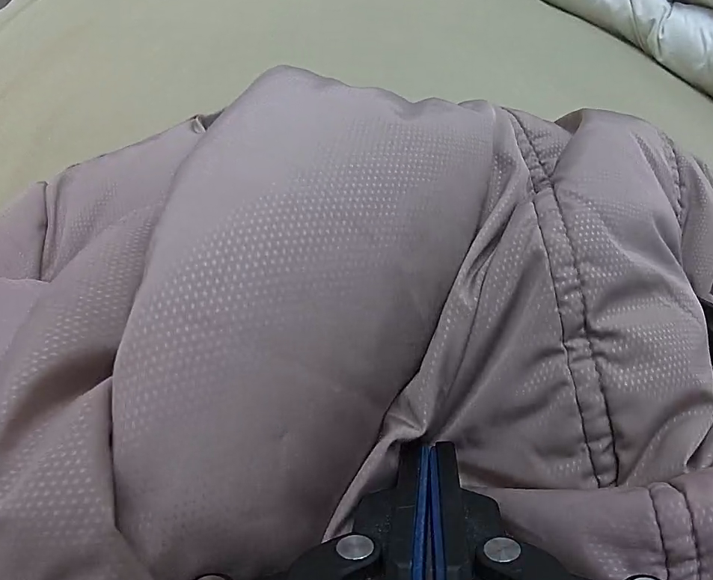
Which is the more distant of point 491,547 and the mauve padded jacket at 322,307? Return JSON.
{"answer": "mauve padded jacket at 322,307"}
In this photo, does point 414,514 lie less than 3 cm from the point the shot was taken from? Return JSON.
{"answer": false}
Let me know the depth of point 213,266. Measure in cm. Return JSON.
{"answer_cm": 9.7}
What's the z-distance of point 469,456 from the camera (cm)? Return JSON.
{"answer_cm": 10.1}
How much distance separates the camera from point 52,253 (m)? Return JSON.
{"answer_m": 0.152}
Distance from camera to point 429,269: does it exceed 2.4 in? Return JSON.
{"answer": true}
